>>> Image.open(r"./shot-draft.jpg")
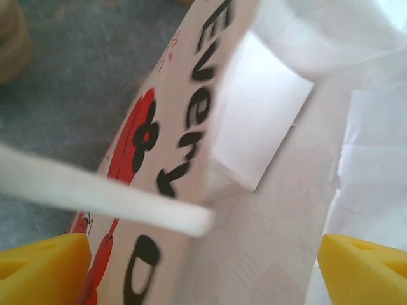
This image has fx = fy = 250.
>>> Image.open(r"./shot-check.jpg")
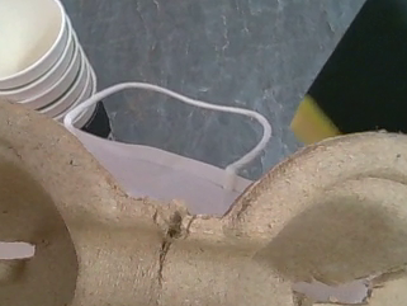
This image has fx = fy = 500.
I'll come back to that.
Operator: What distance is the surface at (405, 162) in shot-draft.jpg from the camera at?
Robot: About 15.1 cm
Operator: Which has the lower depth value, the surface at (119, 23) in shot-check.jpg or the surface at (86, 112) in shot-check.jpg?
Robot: The surface at (86, 112) in shot-check.jpg
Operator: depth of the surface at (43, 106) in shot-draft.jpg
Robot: About 26.1 cm
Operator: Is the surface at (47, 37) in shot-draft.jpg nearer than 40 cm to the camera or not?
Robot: Yes
